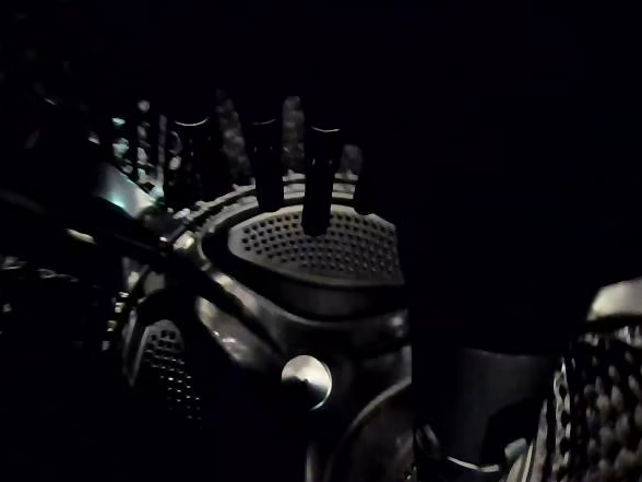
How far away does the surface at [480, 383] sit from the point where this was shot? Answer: About 7.3 centimetres.
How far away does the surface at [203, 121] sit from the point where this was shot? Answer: About 8.8 centimetres.
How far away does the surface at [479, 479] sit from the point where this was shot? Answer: About 8.5 centimetres.
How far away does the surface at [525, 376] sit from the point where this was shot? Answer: About 6.9 centimetres.
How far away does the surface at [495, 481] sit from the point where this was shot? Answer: About 8.6 centimetres.
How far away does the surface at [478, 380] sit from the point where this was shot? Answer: About 7.2 centimetres.
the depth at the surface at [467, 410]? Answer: About 7.7 centimetres.
